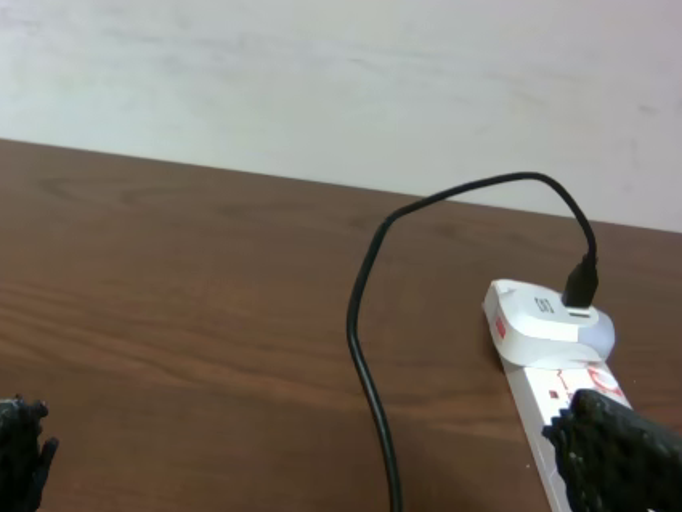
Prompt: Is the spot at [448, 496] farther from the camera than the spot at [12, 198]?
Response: No.

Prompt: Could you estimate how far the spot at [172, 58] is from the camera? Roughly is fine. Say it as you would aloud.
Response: Fifty-five centimetres.

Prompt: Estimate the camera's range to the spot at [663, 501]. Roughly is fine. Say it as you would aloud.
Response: Seven centimetres.

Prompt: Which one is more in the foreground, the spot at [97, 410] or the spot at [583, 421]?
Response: The spot at [583, 421].

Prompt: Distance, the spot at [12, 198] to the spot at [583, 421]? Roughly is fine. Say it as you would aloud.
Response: Fifty-five centimetres.

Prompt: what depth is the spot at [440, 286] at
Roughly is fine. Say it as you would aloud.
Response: Forty-four centimetres.

